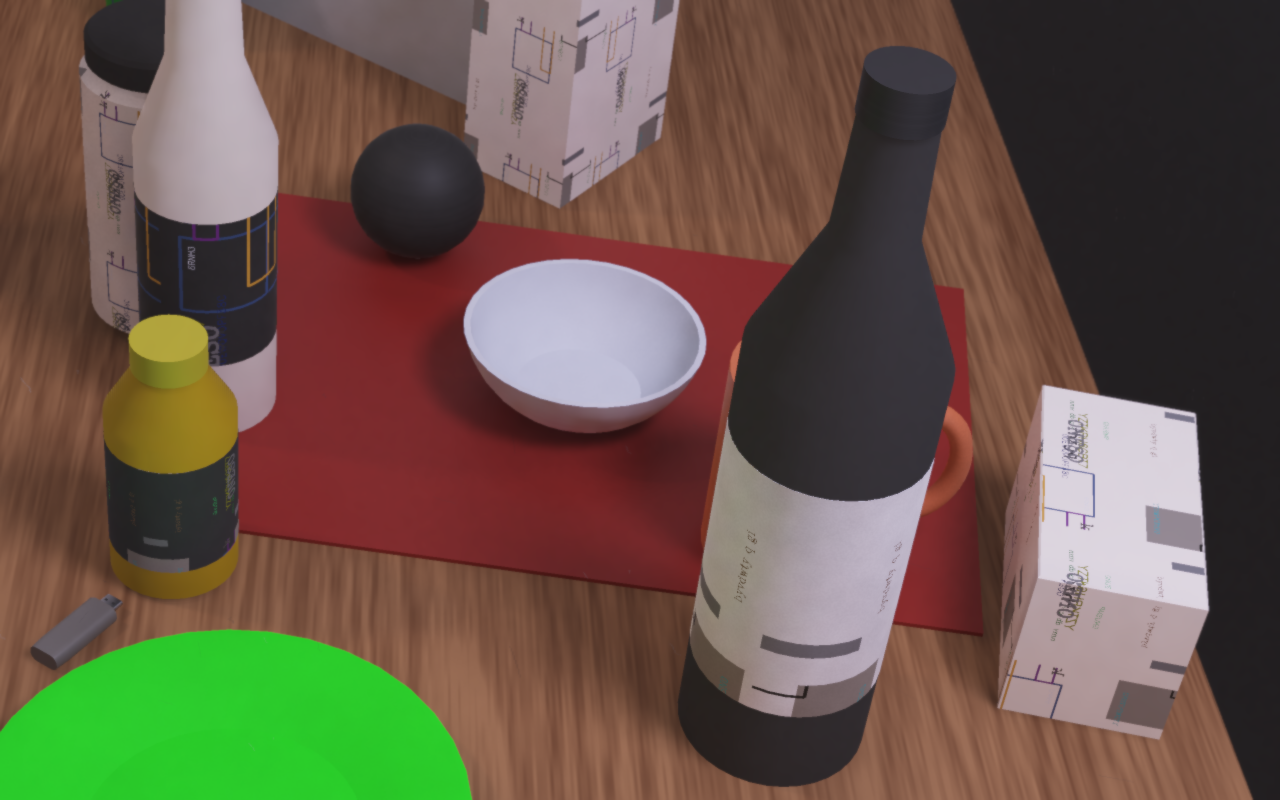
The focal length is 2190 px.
The ball at pixel column 417, row 191 is at a depth of 1055mm.
The estimated depth of the surface at column 181, row 111 from the camera is 882mm.
Comparing the bowl at pixel column 583, row 343 with the surface at column 1155, row 610, the object at greater depth is the bowl at pixel column 583, row 343.
In this image, the depth of the box at pixel column 1102, row 564 is roughly 865mm.
The distance from the camera to the surface at column 295, row 662 comes out to 858mm.
